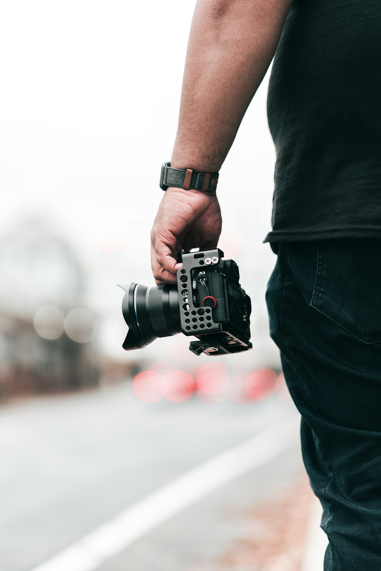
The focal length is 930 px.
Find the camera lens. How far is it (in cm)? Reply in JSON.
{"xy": [149, 313], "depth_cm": 122.8}
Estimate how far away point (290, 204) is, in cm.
112.3
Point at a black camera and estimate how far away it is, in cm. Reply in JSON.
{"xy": [192, 307], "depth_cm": 115.7}
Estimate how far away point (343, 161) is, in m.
1.08
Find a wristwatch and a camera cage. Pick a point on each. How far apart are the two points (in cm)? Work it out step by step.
Wristwatch: pixel (188, 179), depth ≈ 117.6 cm
Camera cage: pixel (204, 315), depth ≈ 115.4 cm
Offset in the image plane ≈ 17.2 cm
Depth offset = 117.6 - 115.4 = 2.2 cm
Total distance = √(offset in the image plane² + depth offset²) = √(17.2² + 2.2²) = 17.3 cm
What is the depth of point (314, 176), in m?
1.10
